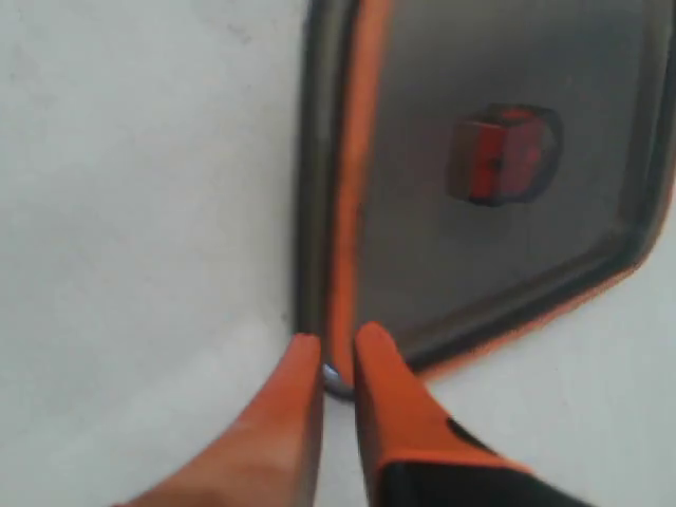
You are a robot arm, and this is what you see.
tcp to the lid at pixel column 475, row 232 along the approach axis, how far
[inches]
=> Around 3.9 in
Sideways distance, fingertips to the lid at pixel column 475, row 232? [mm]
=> Right 57 mm
